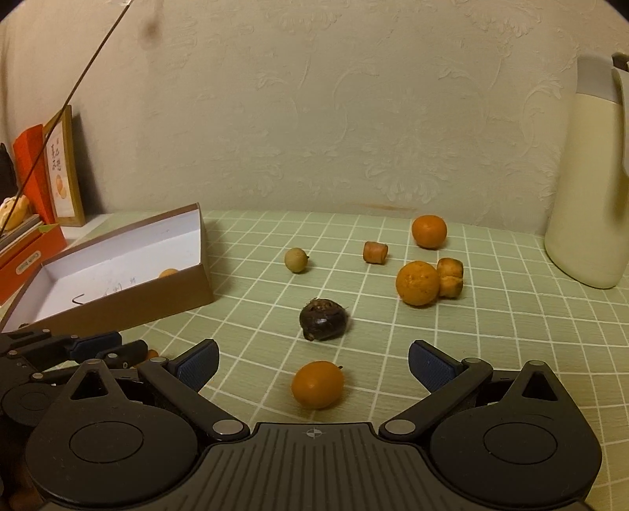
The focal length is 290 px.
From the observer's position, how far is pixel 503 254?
29.4cm

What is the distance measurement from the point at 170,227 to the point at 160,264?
82 millimetres

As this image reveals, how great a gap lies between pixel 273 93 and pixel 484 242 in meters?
0.352

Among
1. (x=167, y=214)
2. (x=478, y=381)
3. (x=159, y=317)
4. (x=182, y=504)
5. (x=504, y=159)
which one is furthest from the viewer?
(x=167, y=214)

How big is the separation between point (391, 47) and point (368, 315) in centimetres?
32.5

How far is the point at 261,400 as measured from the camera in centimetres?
18.6

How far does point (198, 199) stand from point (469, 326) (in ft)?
1.626

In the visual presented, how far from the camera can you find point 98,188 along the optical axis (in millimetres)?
616

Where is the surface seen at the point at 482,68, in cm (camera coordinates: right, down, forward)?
(21.0, -24.9, 25.5)

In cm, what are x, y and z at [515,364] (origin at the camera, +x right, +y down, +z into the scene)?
(15.5, 7.2, 17.7)

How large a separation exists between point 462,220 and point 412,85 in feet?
0.651

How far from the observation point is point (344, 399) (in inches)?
7.15

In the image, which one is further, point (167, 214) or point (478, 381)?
point (167, 214)

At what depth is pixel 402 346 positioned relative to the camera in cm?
21.2

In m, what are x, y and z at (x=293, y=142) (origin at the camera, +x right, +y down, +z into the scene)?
(-0.028, -0.188, 0.404)

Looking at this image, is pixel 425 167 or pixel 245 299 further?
pixel 425 167

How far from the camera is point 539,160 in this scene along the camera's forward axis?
286 mm

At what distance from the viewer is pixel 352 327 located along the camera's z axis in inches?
9.28

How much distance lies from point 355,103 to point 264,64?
0.483 feet

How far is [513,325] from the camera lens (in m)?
0.208

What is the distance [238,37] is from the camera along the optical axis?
32.8 centimetres

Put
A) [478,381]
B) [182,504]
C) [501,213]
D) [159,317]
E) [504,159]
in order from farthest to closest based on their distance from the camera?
[501,213]
[504,159]
[159,317]
[478,381]
[182,504]

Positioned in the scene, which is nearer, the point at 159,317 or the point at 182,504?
the point at 182,504
